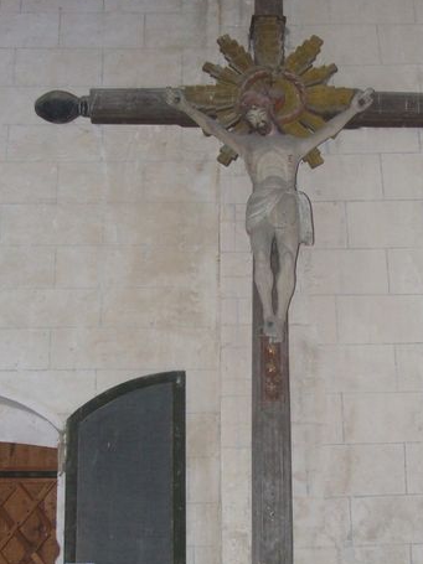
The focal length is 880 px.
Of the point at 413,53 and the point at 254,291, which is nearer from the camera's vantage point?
the point at 254,291

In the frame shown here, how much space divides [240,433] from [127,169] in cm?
180

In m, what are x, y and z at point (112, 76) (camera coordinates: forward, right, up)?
(5.69, -0.63, 1.30)

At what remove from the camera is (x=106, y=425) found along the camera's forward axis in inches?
194

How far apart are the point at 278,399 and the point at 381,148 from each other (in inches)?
74.8

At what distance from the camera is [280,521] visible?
408cm

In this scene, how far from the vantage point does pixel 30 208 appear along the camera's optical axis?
5425 mm

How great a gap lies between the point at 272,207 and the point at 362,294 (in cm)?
96

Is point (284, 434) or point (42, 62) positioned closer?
point (284, 434)

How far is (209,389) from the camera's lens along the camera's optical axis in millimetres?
5056

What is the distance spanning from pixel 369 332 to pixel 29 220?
2.15 meters

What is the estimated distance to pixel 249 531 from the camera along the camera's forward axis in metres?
4.68

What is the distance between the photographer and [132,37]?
5763 mm

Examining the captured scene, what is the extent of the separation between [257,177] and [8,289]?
5.59ft

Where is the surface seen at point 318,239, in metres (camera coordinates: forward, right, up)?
(5.18, 0.63, 0.25)

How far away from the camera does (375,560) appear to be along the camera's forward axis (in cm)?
462

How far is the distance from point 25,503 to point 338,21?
11.7 feet

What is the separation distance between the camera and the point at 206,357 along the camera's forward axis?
16.8ft

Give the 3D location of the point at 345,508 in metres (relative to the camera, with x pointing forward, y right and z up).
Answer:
(4.70, 0.73, -1.24)

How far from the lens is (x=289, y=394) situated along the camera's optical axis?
14.4 ft

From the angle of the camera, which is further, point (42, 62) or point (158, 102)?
point (42, 62)
